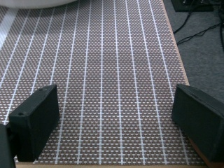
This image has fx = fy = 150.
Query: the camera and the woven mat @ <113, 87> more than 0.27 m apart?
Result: No.
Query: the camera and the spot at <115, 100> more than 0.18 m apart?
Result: No.
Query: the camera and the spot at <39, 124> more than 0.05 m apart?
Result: Yes.
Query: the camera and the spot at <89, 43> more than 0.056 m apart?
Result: Yes.
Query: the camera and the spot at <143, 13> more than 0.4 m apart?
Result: No.
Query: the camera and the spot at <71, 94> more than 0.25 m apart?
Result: No.
